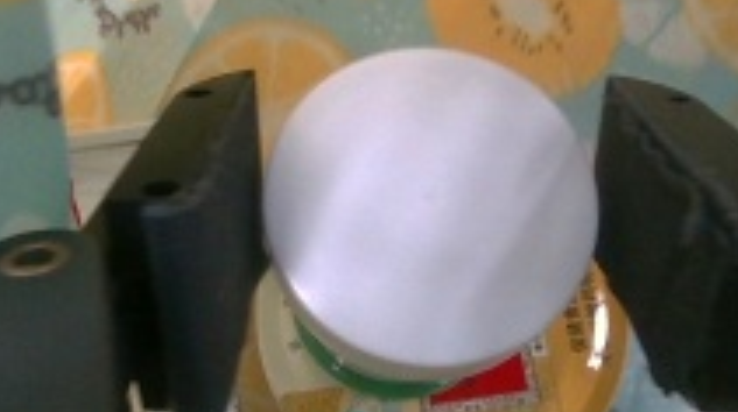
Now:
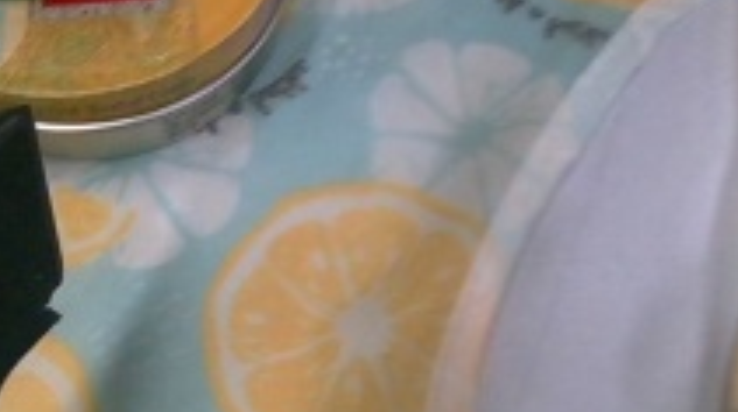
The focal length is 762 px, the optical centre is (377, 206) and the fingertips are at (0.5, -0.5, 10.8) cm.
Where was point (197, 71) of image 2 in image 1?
out of view
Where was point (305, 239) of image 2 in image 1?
out of view
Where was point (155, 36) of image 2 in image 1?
out of view
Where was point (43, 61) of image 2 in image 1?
out of view
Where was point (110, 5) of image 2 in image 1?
[487, 400]
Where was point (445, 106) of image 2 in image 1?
out of view
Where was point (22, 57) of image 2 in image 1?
out of view
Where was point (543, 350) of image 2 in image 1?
out of view
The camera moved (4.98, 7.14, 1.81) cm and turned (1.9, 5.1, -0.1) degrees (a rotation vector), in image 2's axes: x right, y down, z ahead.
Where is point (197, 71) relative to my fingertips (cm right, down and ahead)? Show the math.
Match in image 1: out of view, so can't triangulate
Depth by eye ≈ 12.1 cm
Right of the camera = (x - centre x) · depth / focal length = (197 - 377) · 12.1 / 762 = -2.9 cm
Down from the camera = (y - centre y) · depth / focal length = (71 - 206) · 12.1 / 762 = -2.1 cm
From the fingertips = (right, down, depth) - fingertips = (-2.9, -2.1, 12.1) - (0.5, -0.5, 10.8) = (-3.4, -1.6, 1.3) cm
Would the fingertips close on that exact spot? no
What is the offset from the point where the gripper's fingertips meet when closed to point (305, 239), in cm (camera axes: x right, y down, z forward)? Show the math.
Match in image 1: out of view, so can't triangulate
Depth by eye ≈ 13.4 cm
Right of the camera = (x - centre x) · depth / focal length = (305 - 377) · 13.4 / 762 = -1.3 cm
Down from the camera = (y - centre y) · depth / focal length = (239 - 206) · 13.4 / 762 = 0.6 cm
From the fingertips = (right, down, depth) - fingertips = (-1.3, 0.6, 13.4) - (0.5, -0.5, 10.8) = (-1.8, 1.1, 2.6) cm
Would the fingertips close on that exact spot? no
